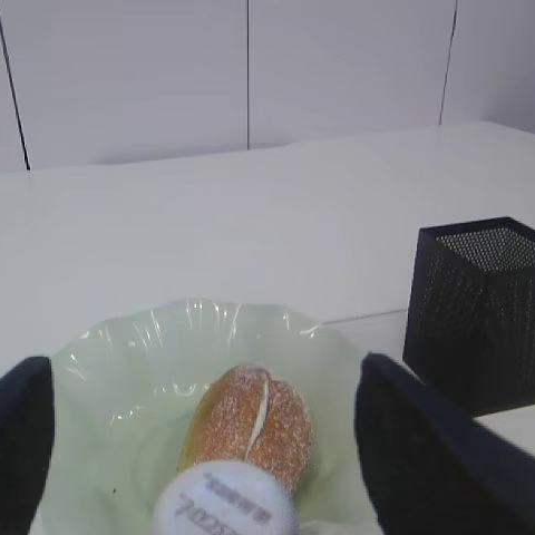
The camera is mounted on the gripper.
Input: Looking through the gripper camera, what's the vertical distance between the gripper's aim line and the white cap at (220, 496)? Use centimeters.
Output: 2.0 cm down
Input: how much do we shift the wrist sideways to center the fingers on the white cap at (220, 496)
Use centimeters.
Output: 0.3 cm to the right
Input: Work out how far the white cap at (220, 496) is from the camera's viewpoint. Use centimeters.
Output: 11.9 cm
